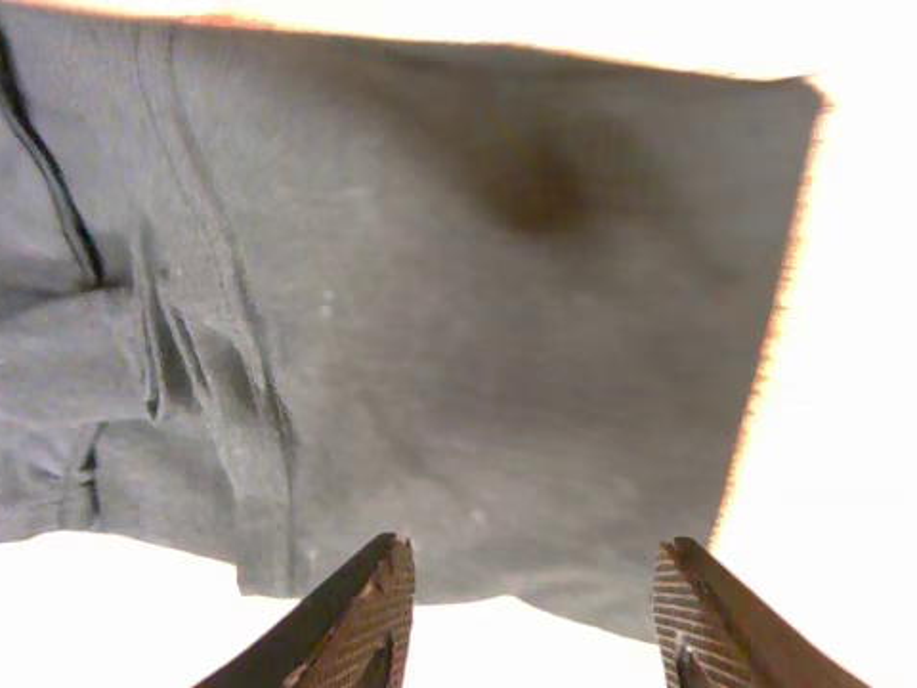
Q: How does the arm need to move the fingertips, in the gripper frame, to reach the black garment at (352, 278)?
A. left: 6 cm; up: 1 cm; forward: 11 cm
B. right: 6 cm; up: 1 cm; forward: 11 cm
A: A. left: 6 cm; up: 1 cm; forward: 11 cm
